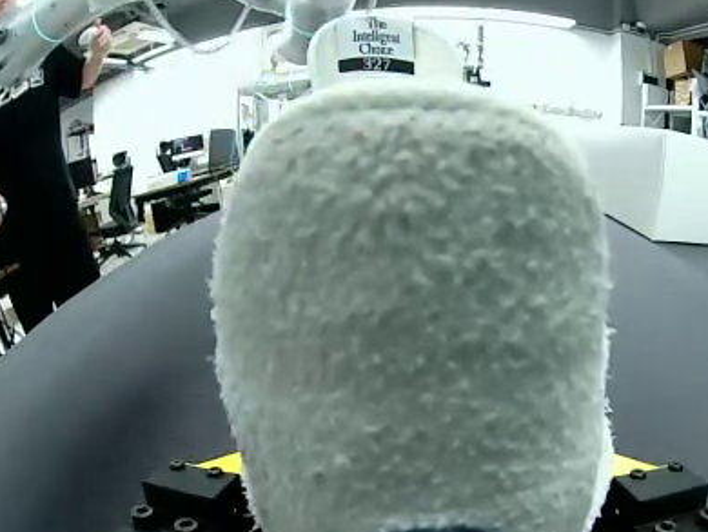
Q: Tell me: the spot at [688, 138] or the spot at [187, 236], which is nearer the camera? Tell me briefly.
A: Going with the spot at [688, 138].
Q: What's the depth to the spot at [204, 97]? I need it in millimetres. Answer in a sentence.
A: The spot at [204, 97] sits about 4576 mm away.
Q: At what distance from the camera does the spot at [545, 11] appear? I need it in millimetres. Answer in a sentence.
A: The spot at [545, 11] sits about 3516 mm away.
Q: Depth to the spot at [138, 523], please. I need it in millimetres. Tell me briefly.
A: Around 56 mm.
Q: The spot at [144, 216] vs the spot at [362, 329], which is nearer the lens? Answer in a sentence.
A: The spot at [362, 329] sits closer.
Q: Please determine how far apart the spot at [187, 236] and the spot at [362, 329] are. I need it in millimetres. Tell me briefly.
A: Somewhere around 553 mm.
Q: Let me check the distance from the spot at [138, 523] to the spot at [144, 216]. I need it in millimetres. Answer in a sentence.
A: I'd say 5099 mm.
